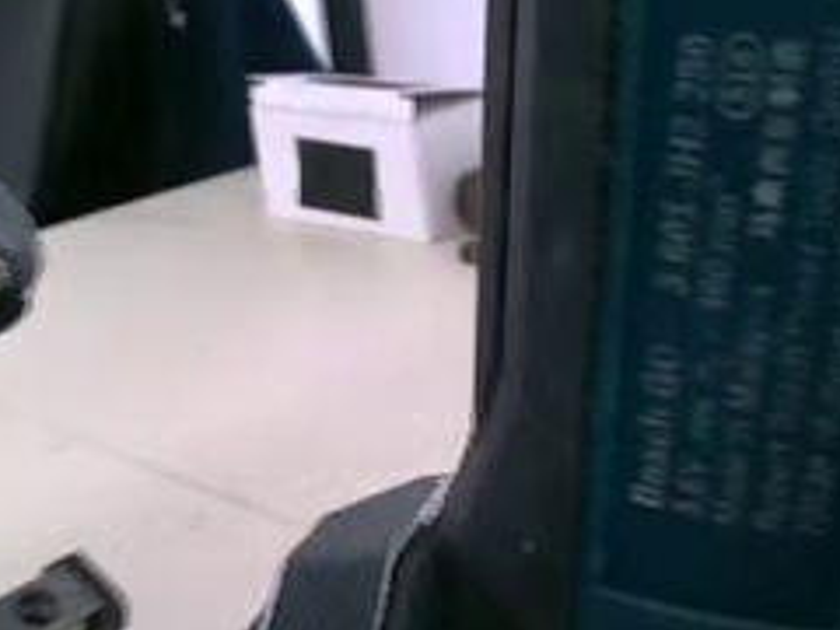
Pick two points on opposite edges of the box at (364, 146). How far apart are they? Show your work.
Real span ≈ 7.9 cm
Opposite edges: (355, 230), (371, 83)
Span in the image = √((371 - 355)² + (230 - 83)²) = 148 px
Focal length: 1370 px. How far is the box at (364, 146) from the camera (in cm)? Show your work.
Depth = focal length × real span / span in the image = 1370 × 7.9 / 148 = 73.1 cm
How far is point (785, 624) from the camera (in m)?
0.07
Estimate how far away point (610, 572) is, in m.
0.07
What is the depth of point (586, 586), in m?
0.07
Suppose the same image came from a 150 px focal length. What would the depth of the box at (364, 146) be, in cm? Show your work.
Depth = focal length × real span / span in the image = 150 × 7.9 / 148 = 8.0 cm
